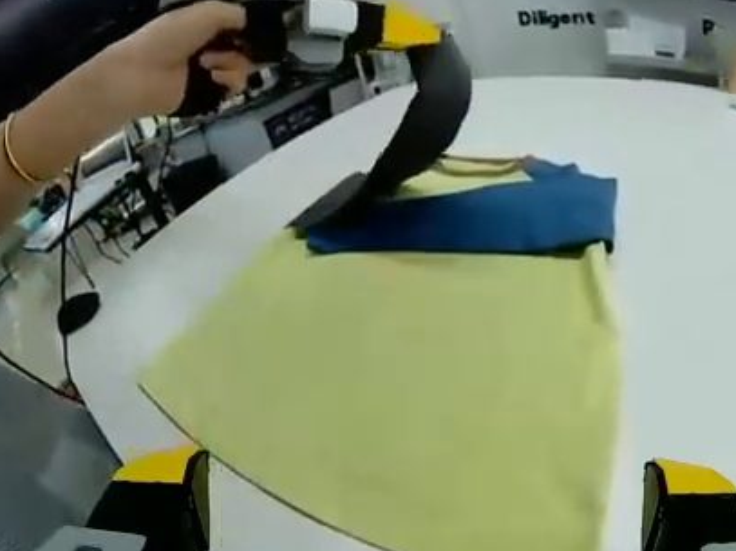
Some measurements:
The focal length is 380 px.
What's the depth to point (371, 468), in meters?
~0.184 m.
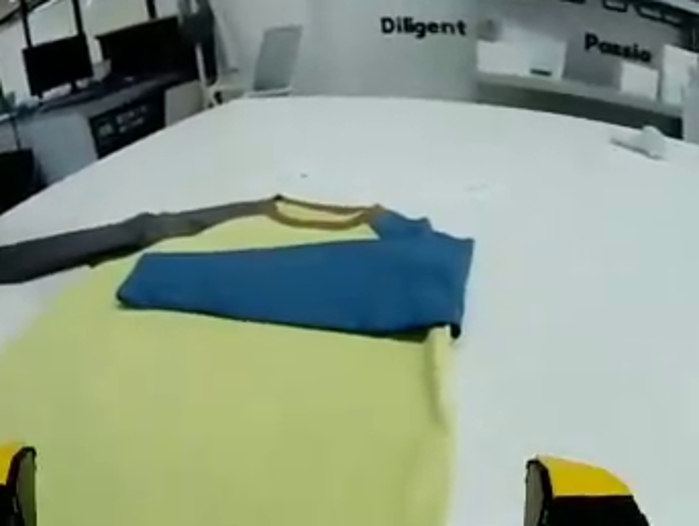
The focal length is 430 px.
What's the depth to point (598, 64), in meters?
~2.125 m.
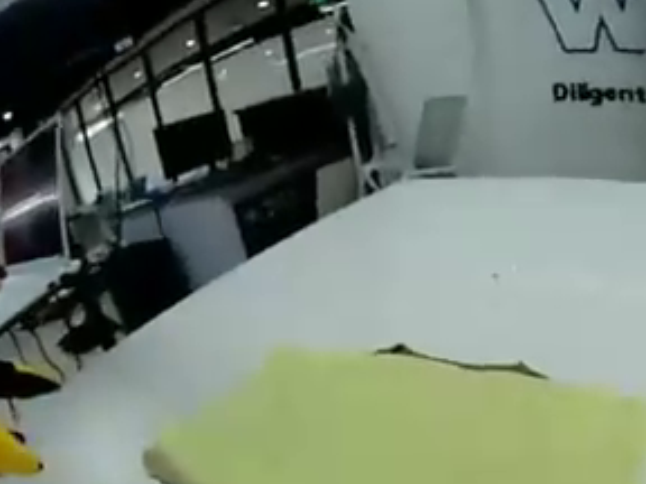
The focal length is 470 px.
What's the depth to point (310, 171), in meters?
~2.635 m.
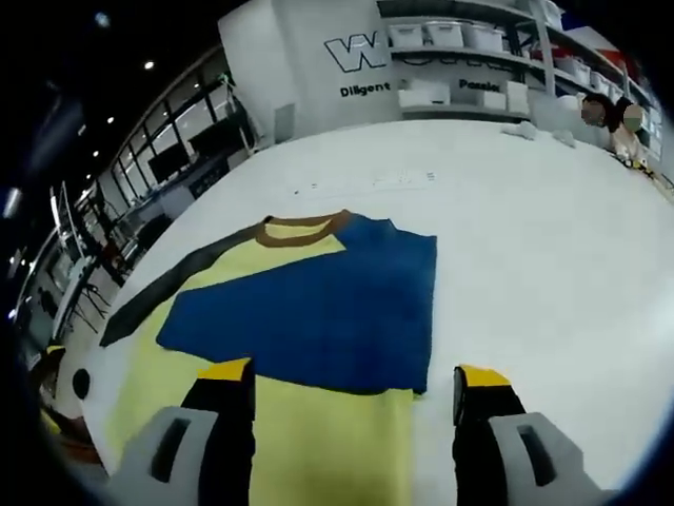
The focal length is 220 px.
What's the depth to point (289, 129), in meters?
~1.700 m.
